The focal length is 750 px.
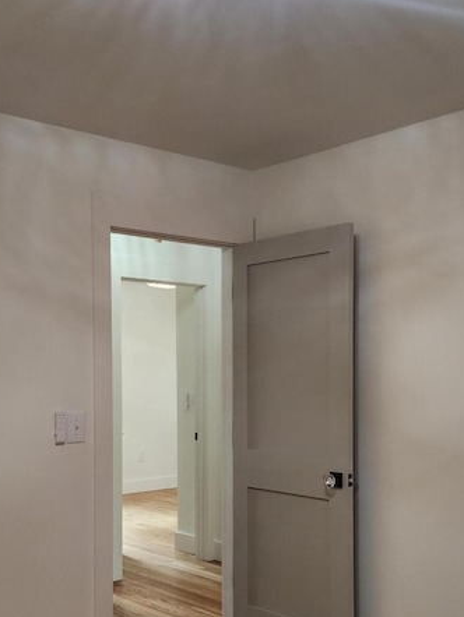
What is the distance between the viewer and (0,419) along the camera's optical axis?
9.81 feet

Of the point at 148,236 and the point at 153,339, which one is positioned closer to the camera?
the point at 148,236

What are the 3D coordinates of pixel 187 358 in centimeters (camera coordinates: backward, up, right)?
(-600, -40, -35)

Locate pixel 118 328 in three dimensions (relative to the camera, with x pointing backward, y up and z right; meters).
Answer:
(-5.20, -0.15, -0.79)

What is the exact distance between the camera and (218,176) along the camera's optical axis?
3.82 m

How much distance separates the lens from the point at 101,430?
3283mm

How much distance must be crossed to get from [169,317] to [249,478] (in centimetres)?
576

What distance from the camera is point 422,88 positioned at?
9.37 feet

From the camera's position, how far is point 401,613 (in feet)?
10.3

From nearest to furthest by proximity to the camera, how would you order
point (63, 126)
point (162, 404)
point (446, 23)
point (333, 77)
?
point (446, 23), point (333, 77), point (63, 126), point (162, 404)

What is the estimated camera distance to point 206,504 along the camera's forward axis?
562 centimetres

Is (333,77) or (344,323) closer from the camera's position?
(333,77)

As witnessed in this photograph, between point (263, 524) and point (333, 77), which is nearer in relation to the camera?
point (333, 77)

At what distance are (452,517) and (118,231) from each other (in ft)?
6.21

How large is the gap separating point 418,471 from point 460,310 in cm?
69

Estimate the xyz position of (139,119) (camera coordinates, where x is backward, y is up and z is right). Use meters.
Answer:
(-3.15, 0.76, -0.38)

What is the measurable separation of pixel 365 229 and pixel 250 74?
104cm

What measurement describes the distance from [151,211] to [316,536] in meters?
1.67

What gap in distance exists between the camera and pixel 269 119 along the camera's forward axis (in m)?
3.17

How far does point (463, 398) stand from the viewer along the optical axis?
301 cm

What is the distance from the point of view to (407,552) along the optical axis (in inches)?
124

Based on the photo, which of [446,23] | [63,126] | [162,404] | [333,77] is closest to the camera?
[446,23]

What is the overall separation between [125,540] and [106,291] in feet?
11.4
